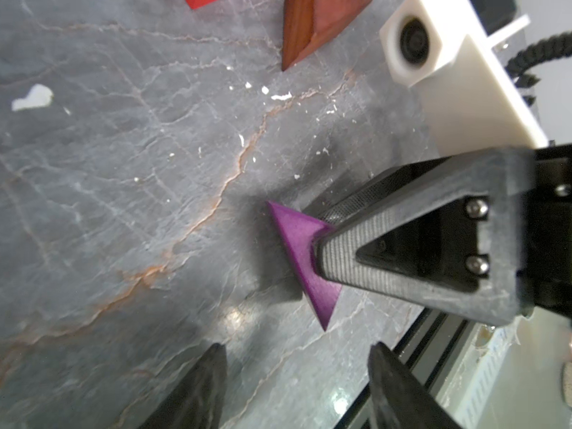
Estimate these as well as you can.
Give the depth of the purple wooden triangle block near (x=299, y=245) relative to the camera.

95 mm

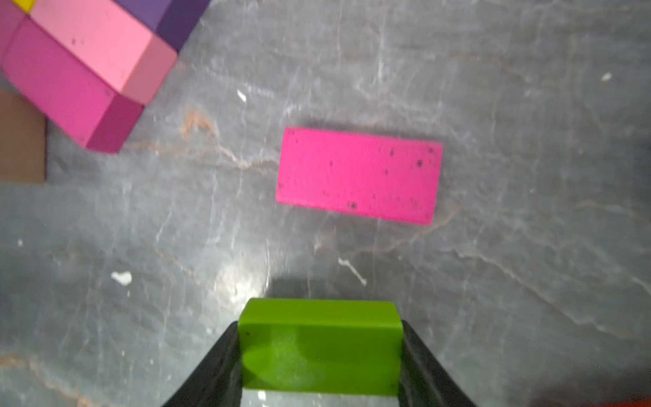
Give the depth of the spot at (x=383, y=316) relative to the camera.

85 mm

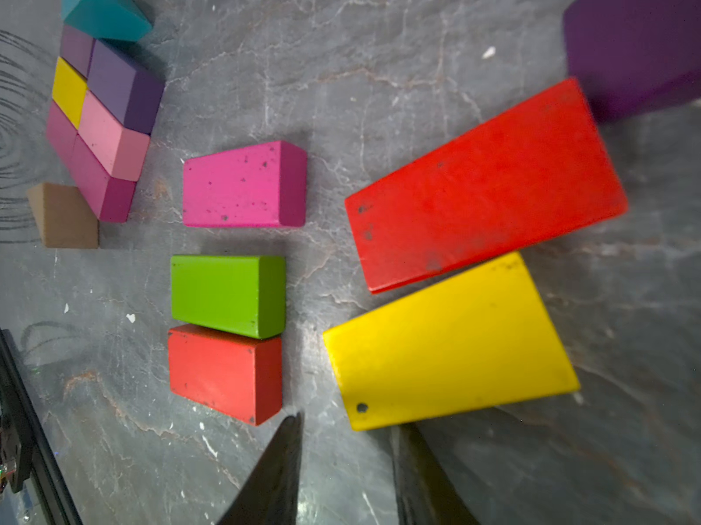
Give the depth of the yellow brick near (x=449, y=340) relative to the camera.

75 mm

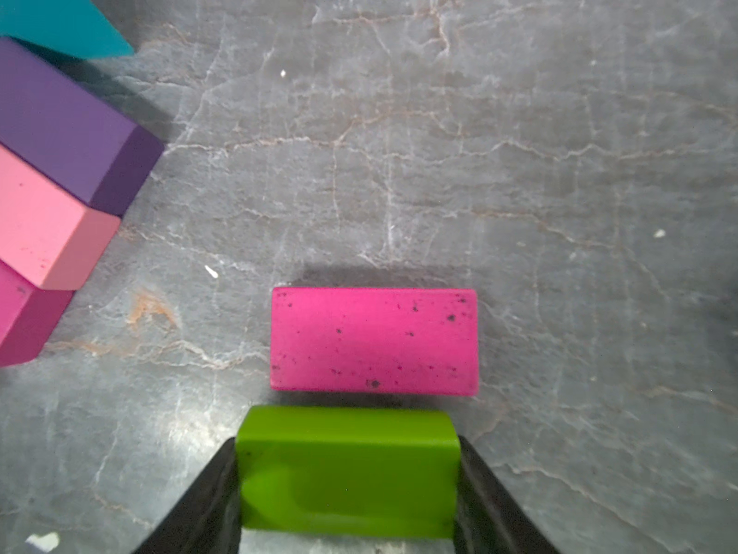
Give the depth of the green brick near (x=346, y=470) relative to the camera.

84 mm

